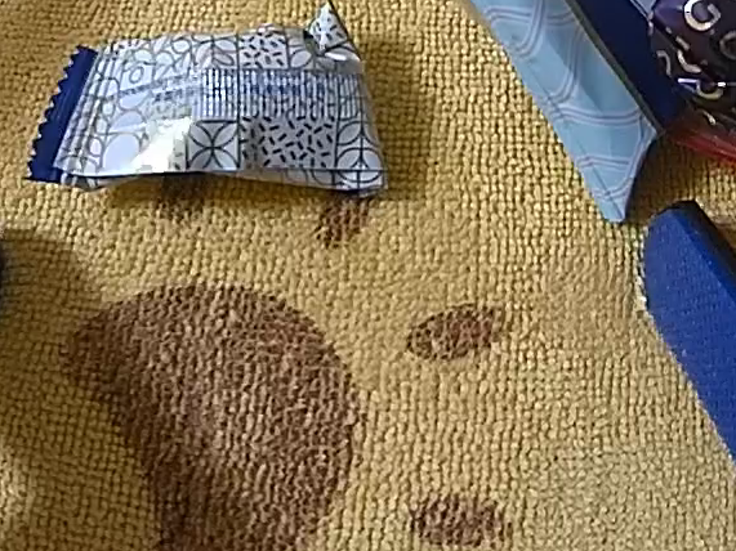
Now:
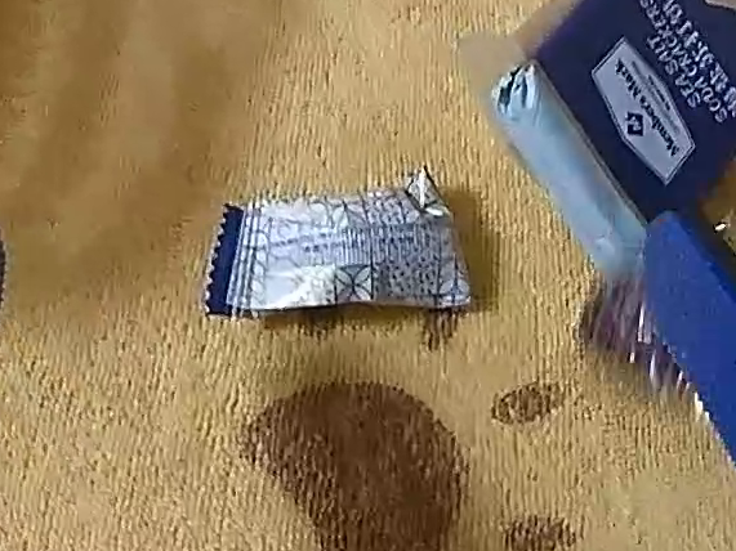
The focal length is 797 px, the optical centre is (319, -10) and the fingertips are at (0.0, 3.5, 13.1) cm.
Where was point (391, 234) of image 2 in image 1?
[268, 81]
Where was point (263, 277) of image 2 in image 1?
[105, 135]
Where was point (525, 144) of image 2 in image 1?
out of view
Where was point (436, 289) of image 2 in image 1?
[332, 162]
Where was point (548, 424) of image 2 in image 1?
[486, 365]
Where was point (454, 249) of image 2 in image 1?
[361, 109]
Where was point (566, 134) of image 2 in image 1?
out of view
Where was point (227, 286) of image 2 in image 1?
[59, 145]
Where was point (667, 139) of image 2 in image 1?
out of view
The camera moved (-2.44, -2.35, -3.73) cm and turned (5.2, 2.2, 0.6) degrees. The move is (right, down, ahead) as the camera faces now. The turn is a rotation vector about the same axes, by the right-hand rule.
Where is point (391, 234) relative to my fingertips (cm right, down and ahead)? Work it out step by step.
Match in image 1: (268, 81)
Lens distortion: small
With the camera's turn undone = (268, 81) rotated by (-5.2, -2.2, -0.6) degrees = (238, 156)
Shift in x = 238 - 391 = -153 px
Pixels from centre = 238 - 319 = -81 px
Depth = (focal length * move right - pixels from centre * move ahead) / shift = (797 * (-2.44) - (-81) * (-3.73)) / (-153) = (-1944.68 - 302.13) / (-153) = -2246.81 / (-153) = 14.7 cm
Right of the camera ~ 1.4 cm
Down from the camera ~ 4.7 cm
From the fingertips = (right, down, depth) - fingertips = (1.4, 4.7, 14.7) - (0.0, 3.5, 13.1) = (1.4, 1.2, 1.6) cm
If I closed now, would that point be between the fingertips? maybe
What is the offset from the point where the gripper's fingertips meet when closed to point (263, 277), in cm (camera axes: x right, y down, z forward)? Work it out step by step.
Match in image 1: (105, 135)
Lens distortion: small
With the camera's turn undone = (105, 135) rotated by (-5.2, -2.2, -0.6) degrees = (69, 216)
Shift in x = 69 - 263 = -194 px
Pixels from centre = 69 - 319 = -250 px
Depth = (focal length * move right - pixels from centre * move ahead) / shift = (797 * (-2.44) - (-250) * (-3.73)) / (-194) = (-1944.68 - 932.5) / (-194) = -2877.18 / (-194) = 14.8 cm
Right of the camera ~ -1.1 cm
Down from the camera ~ 5.6 cm
From the fingertips = (right, down, depth) - fingertips = (-1.1, 5.6, 14.8) - (0.0, 3.5, 13.1) = (-1.1, 2.1, 1.7) cm
If I closed now, would that point be between the fingertips? no
